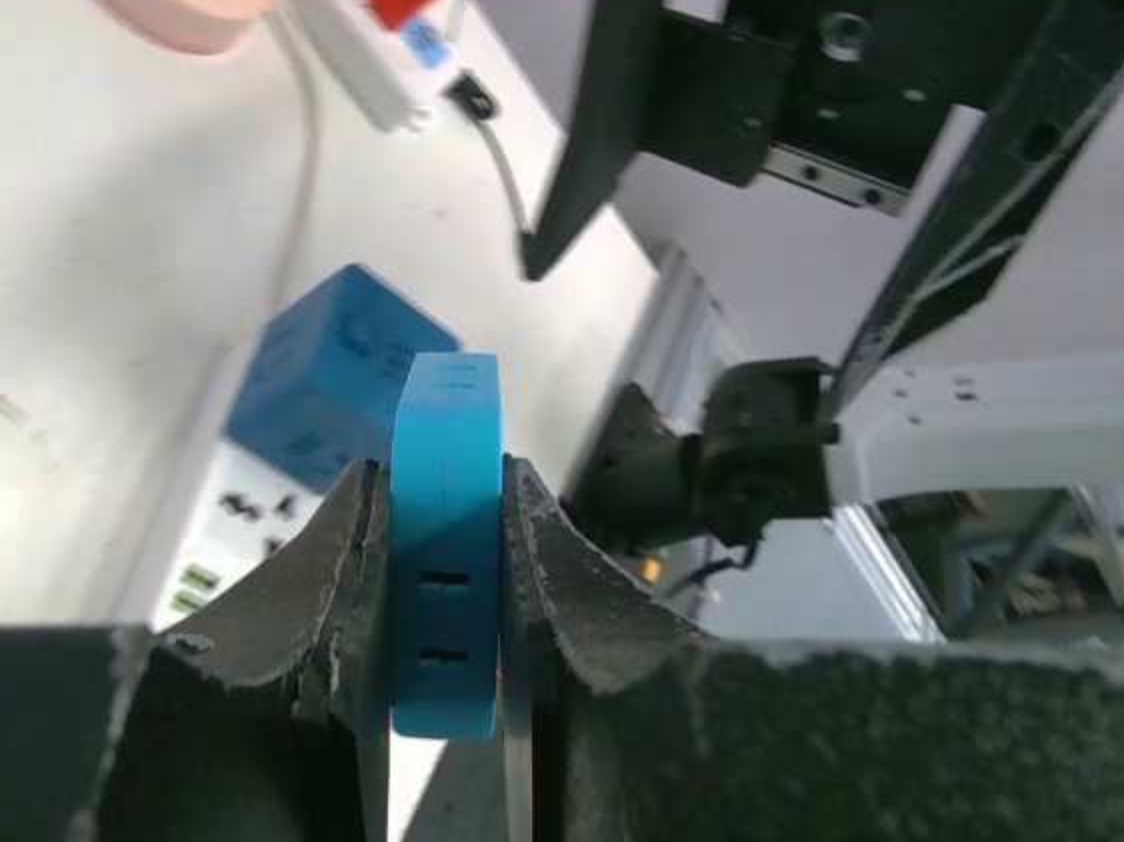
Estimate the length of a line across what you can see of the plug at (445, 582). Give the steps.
Actual size ≈ 6.1 cm
Edge pixels: (443, 738), (448, 352)
Size in pixels = √((448 - 443)² + (738 - 352)²) = 386 px
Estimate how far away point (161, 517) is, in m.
0.326
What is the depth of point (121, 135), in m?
0.376
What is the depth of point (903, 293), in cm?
22.1
